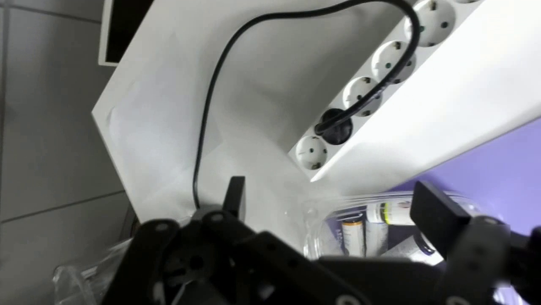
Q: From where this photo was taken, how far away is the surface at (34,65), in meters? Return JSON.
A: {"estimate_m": 1.039}
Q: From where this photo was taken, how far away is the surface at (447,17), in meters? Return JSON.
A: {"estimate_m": 0.269}
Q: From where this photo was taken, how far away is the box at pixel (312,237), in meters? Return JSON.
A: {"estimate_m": 0.424}
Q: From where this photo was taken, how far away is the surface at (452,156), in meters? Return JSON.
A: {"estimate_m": 0.314}
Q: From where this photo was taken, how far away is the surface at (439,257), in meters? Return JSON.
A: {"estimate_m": 0.308}
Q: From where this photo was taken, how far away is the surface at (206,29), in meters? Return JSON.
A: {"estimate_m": 0.484}
